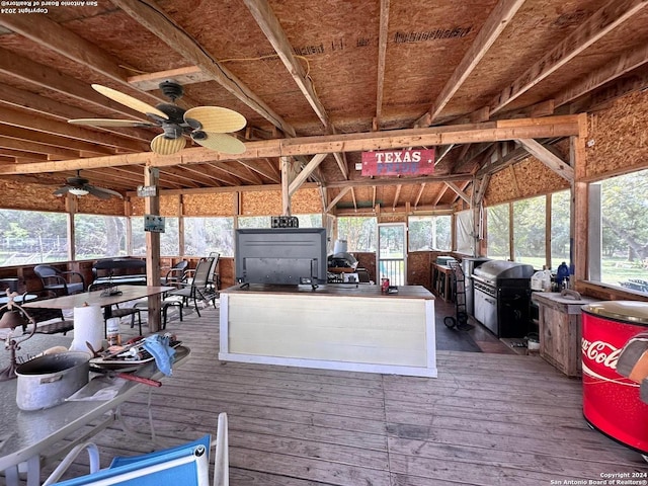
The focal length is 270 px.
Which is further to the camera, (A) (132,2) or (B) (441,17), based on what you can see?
(B) (441,17)

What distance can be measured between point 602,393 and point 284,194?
12.3 feet

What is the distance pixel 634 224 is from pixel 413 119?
2.71 meters

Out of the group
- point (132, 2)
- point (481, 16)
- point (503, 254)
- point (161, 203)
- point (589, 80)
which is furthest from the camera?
point (161, 203)

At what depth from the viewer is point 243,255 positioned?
11.0 ft

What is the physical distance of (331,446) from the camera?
6.39 ft

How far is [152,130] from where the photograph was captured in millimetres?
4145

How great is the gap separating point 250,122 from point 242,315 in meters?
2.76

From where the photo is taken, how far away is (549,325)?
10.1ft

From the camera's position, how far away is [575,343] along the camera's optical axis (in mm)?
2760

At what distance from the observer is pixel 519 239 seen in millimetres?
4797

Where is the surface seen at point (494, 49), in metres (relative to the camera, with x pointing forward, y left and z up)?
(2.39, -1.49, 1.70)

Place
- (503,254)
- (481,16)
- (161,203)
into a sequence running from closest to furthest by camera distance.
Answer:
(481,16) < (503,254) < (161,203)

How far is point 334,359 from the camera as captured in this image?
10.2 ft

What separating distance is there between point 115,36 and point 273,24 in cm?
131

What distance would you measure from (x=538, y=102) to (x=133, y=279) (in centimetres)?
913

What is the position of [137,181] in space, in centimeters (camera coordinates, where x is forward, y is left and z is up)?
(758, 518, 170)

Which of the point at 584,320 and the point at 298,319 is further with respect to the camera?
the point at 298,319

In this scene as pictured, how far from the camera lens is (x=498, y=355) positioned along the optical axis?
3354 mm

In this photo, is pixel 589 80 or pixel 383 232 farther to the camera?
pixel 383 232

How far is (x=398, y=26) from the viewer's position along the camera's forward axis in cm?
212

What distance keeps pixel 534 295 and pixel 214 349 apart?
4.10 m

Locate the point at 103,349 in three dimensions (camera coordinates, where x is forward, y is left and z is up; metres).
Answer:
(1.57, 1.26, -0.61)
